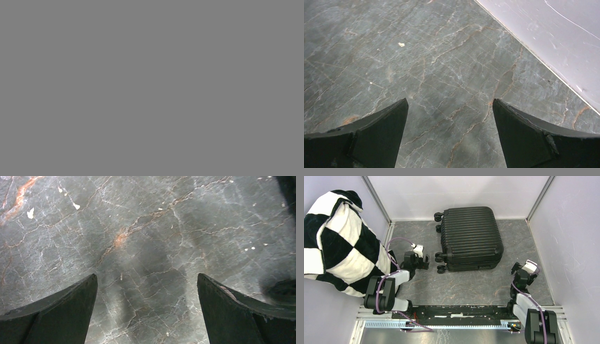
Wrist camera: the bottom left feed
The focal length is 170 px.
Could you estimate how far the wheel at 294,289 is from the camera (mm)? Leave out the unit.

147

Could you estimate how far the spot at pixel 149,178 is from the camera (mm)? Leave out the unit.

177

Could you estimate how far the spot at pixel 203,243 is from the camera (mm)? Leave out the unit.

174

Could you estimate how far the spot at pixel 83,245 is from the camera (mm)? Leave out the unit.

174

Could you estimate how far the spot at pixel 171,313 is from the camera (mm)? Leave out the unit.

171

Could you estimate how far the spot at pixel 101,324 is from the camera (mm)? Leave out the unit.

171

